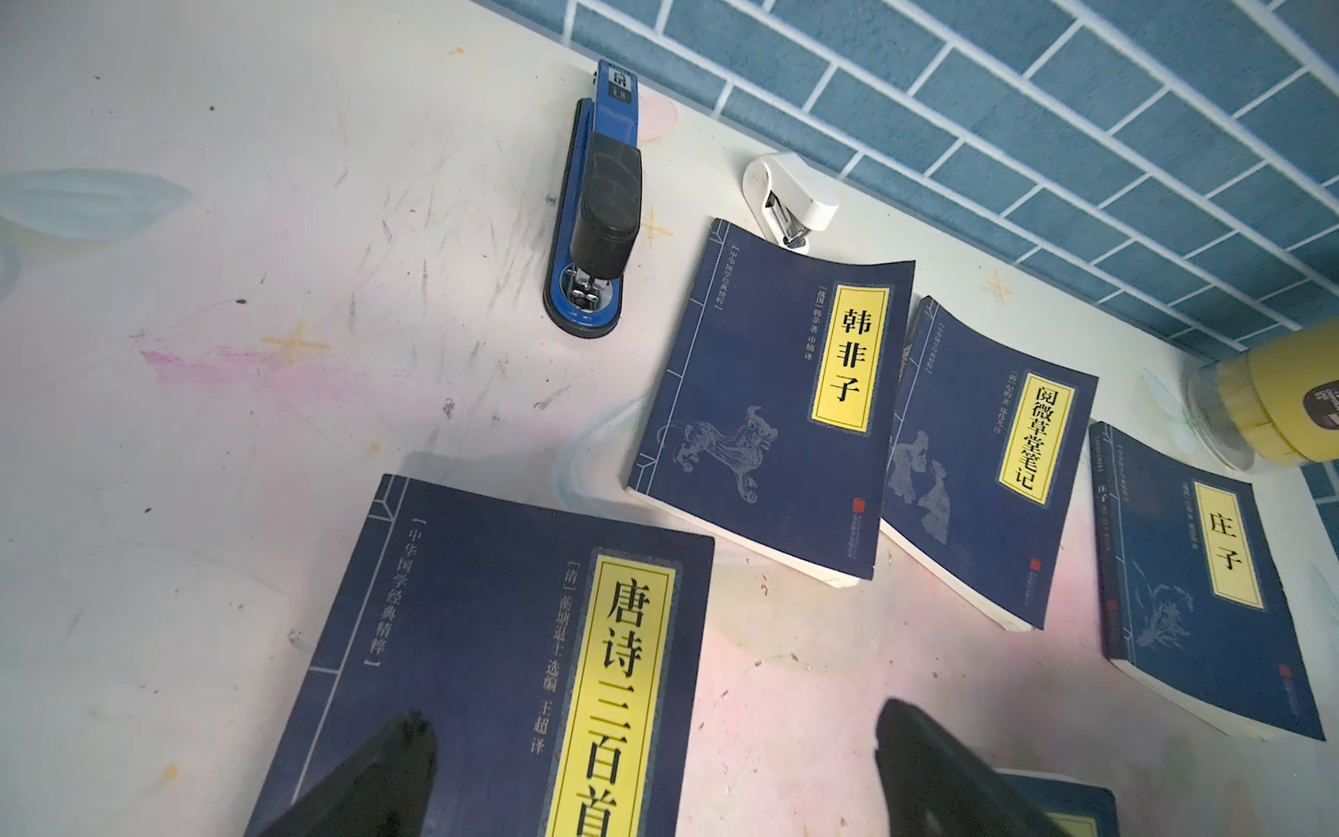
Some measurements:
### Is the statement that the white stapler outsizes the cover @ (764, 443) in real life untrue?
yes

### On a crowded shelf, which would be easier to squeeze into a gap, the cover @ (764, 443) or the white stapler?
the white stapler

